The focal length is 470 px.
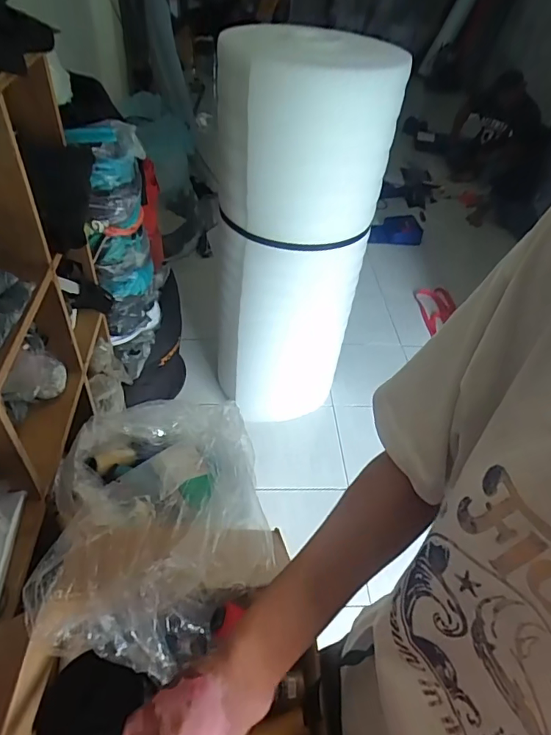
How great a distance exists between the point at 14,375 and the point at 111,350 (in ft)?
1.878

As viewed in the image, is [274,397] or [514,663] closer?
[514,663]

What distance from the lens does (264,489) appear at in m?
1.659

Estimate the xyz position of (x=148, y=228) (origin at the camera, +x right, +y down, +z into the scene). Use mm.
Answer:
(-433, -476, 1623)

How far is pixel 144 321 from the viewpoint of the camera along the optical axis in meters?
1.595

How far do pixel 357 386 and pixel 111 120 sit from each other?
1334 mm

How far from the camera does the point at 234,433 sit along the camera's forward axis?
996 mm

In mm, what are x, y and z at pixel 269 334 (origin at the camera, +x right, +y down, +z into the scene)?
(-21, -112, 1587)

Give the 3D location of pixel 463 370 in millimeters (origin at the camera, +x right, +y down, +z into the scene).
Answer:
(132, 2, 332)

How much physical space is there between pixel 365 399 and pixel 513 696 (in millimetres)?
1722

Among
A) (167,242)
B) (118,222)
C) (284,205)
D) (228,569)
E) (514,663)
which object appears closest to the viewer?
(514,663)

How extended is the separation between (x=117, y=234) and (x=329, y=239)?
0.656m

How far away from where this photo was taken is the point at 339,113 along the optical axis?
1201 millimetres

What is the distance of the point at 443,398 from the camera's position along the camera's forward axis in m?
0.360

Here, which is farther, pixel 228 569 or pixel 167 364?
pixel 167 364

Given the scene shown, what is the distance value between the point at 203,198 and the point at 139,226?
1.462m

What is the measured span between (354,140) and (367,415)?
1046mm

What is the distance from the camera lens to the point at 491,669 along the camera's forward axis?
0.291 m

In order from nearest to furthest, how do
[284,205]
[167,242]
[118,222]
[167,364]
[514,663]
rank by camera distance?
1. [514,663]
2. [118,222]
3. [284,205]
4. [167,364]
5. [167,242]

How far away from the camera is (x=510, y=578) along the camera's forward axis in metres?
0.267

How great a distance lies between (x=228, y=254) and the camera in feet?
4.888

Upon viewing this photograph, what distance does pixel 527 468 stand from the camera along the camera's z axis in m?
0.256

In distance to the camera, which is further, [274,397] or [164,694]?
[274,397]
